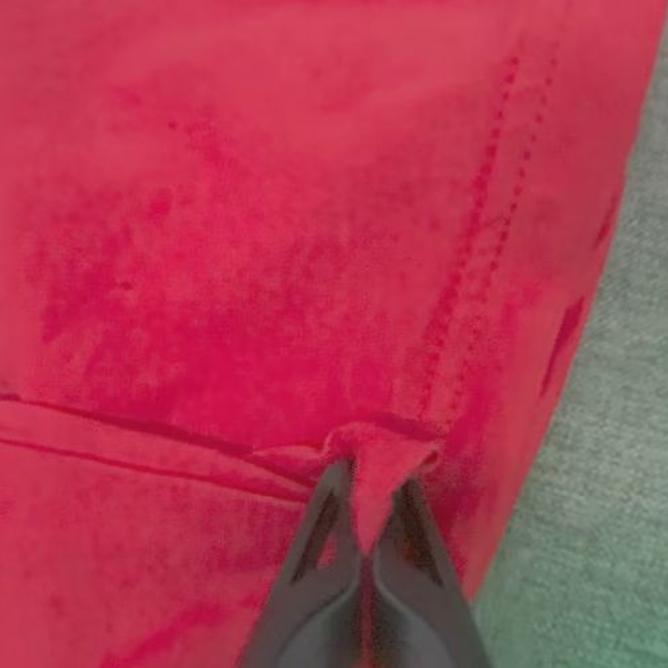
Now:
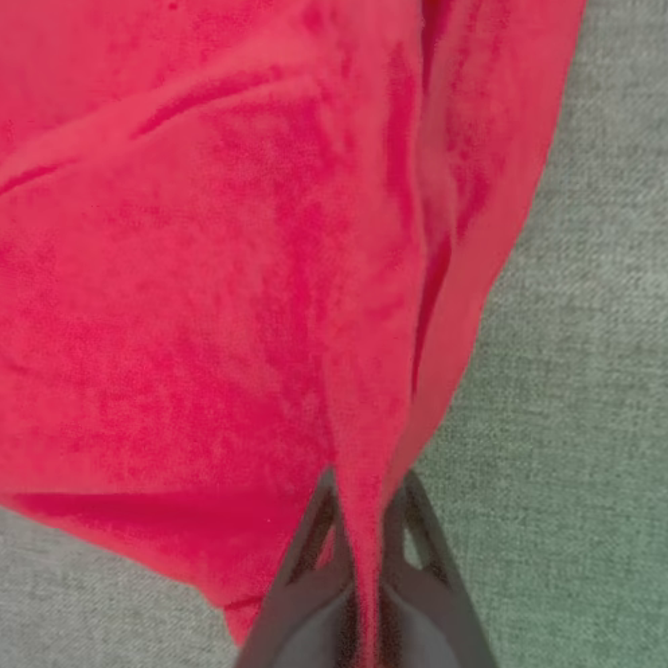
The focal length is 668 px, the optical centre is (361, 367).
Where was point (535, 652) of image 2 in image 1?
out of view
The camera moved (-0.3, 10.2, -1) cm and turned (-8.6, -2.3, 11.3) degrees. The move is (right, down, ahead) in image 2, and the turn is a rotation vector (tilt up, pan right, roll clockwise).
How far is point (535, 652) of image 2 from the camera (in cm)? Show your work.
Match in image 1: out of view, so can't triangulate
Depth by eye ≈ 11.7 cm
